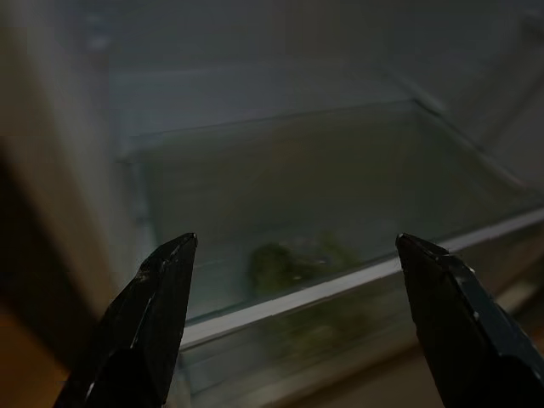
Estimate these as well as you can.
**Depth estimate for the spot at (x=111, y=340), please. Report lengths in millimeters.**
About 65mm.

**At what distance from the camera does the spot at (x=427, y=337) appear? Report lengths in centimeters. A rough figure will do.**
About 9cm.

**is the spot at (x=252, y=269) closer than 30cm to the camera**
No.

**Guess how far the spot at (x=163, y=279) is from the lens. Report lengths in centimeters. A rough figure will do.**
About 8cm.

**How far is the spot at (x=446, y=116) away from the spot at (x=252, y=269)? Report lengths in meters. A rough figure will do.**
About 0.37m.

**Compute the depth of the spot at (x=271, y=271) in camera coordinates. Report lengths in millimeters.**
About 490mm.

